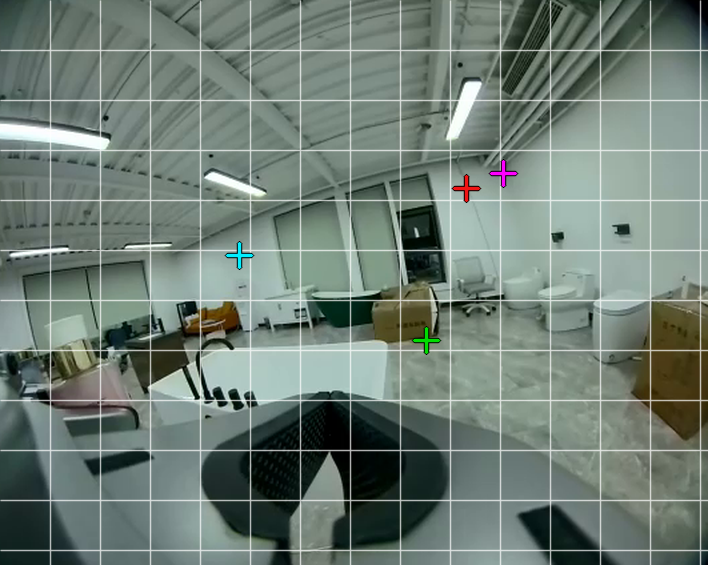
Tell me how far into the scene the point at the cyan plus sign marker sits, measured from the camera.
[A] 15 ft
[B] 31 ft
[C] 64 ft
A
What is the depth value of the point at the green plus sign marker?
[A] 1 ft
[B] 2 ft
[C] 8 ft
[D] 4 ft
C
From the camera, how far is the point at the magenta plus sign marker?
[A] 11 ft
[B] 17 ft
A
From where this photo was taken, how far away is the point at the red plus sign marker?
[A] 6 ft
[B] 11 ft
B
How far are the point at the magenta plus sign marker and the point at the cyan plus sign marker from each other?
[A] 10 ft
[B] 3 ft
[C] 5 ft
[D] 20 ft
D
